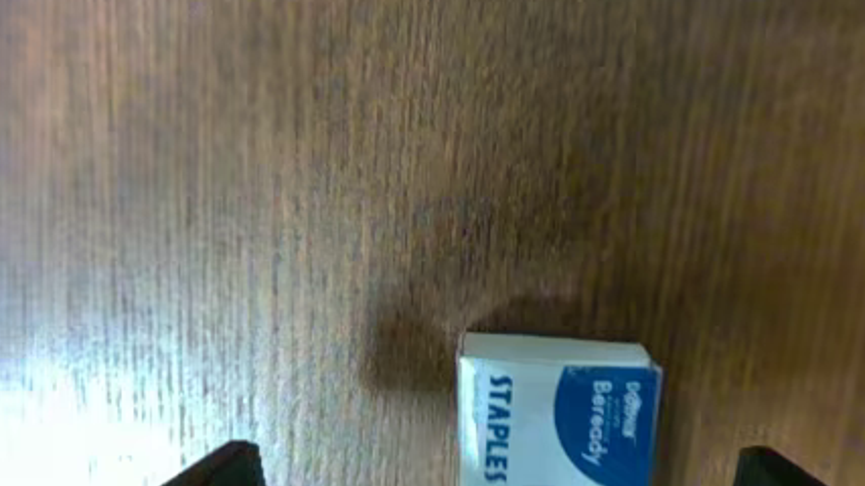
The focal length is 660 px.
The gap between the jaw tips and the box at (558, 395) is about 0.014 m.
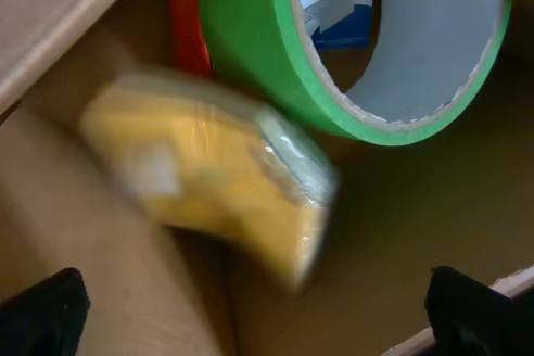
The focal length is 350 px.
The gap between the jaw tips and the green tape roll at (445, 1) is about 0.115 m.
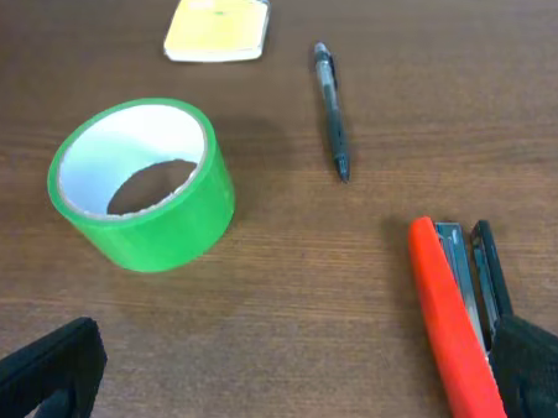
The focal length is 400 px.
The gap between the jaw tips and the green tape roll at (151, 131) is about 0.191 m.
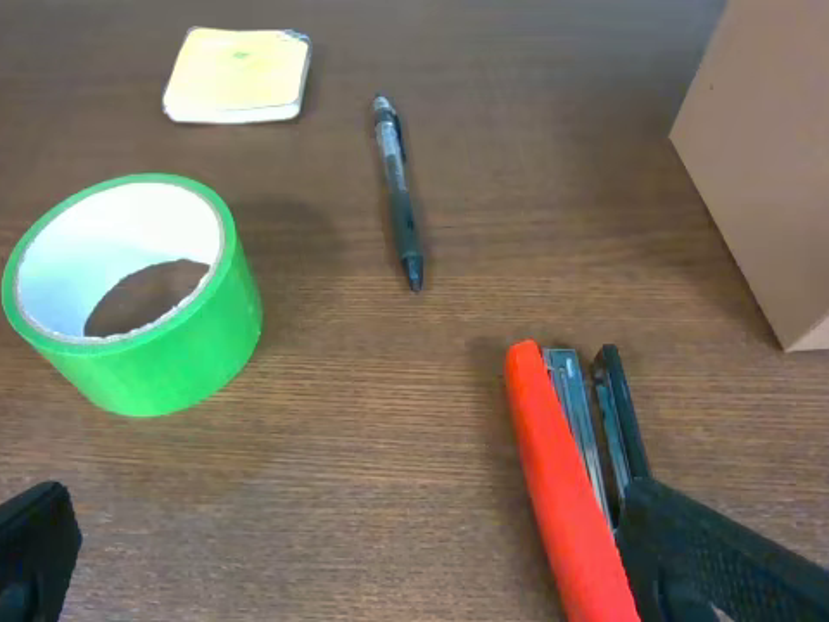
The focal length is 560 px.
The gap between the jaw tips and the yellow spiral notepad at (240, 68) is about 0.322 m.
